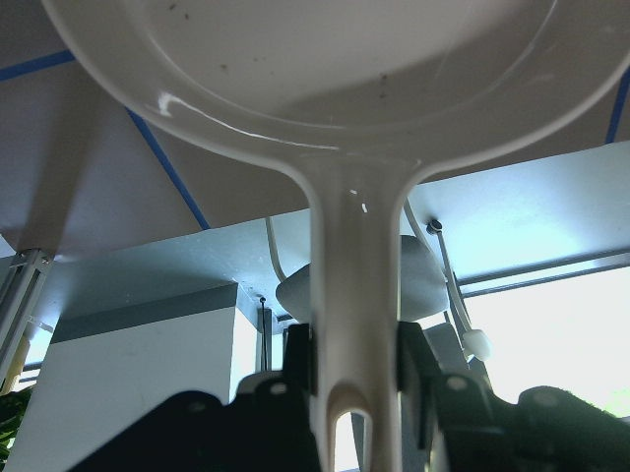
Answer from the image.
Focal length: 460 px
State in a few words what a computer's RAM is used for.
Temporarily storing data in use
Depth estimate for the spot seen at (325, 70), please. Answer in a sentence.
The distance from the camera to the spot seen at (325, 70) is 0.202m.
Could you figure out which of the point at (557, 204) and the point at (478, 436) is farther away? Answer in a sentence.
As for the point at (557, 204) and the point at (478, 436), the farther away is the point at (557, 204).
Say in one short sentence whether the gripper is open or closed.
The gripper is closed around a pale handle.
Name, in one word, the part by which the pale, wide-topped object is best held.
Handle
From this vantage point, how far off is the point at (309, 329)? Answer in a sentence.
In camera coordinates, the point at (309, 329) has a depth of 0.149m.
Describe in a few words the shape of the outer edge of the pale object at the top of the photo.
Broad and curved
